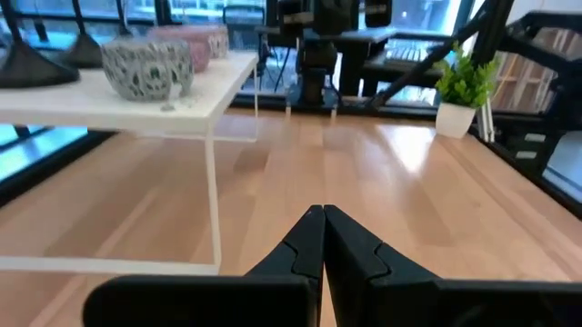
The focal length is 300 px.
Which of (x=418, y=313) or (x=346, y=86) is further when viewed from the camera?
(x=346, y=86)

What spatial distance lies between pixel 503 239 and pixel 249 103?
1.858ft

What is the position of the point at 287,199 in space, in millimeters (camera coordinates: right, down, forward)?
(-8, 43, 384)

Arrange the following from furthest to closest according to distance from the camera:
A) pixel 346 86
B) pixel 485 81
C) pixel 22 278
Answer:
1. pixel 346 86
2. pixel 485 81
3. pixel 22 278

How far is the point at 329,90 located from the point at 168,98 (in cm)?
57.2

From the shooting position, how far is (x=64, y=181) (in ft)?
1.278

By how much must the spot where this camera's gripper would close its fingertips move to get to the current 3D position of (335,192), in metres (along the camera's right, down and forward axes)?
(0.047, 0.016, 0.296)

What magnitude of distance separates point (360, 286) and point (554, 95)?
2.969 feet

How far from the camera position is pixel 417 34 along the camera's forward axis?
10.545ft

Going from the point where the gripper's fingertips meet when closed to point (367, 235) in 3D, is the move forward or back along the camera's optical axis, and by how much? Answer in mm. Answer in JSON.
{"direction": "back", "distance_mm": 31}

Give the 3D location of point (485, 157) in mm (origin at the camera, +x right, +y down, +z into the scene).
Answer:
(352, -16, 538)

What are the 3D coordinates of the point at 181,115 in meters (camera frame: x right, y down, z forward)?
(-0.074, -0.034, 0.194)

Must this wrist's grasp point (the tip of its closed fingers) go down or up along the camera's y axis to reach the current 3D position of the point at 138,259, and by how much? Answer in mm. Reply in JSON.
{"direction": "down", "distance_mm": 70}

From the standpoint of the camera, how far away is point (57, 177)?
15.65 inches

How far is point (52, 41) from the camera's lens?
6.435 ft

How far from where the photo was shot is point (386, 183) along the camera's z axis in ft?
1.432

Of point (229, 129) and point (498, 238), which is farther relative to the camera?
point (229, 129)

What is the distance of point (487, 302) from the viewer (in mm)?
35

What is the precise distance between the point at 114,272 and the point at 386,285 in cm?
29.0

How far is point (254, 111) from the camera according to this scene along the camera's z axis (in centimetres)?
69.7

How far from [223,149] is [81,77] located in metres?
0.254

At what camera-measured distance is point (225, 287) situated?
0.035 m

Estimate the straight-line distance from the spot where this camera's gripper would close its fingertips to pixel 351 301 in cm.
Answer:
4.2

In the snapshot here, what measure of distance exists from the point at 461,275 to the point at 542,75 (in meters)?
3.812

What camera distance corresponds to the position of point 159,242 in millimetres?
304

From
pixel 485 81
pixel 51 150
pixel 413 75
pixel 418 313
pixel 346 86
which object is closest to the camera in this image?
pixel 418 313

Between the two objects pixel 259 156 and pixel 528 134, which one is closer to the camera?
pixel 259 156
